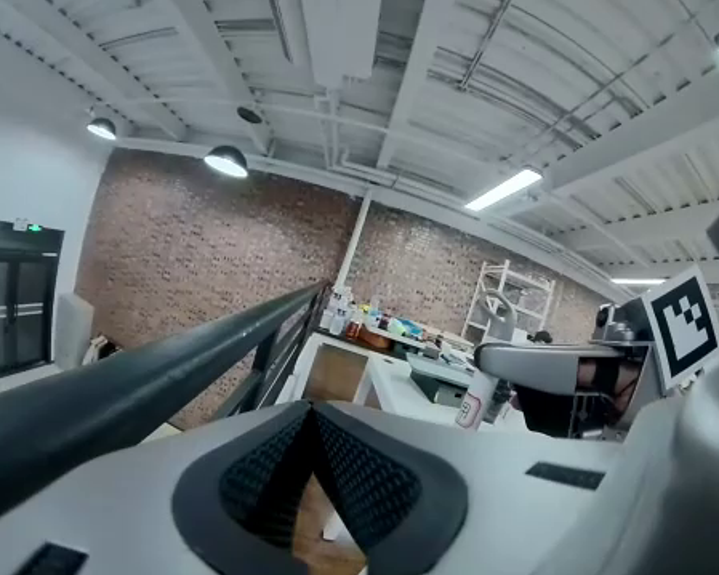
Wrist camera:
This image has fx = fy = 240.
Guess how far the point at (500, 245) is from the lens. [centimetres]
394.6
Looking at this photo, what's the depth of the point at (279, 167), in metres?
3.477
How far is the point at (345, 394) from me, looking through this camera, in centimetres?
229.2
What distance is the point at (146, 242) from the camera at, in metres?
3.250
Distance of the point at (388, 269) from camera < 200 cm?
no
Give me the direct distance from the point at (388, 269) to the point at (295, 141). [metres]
2.598
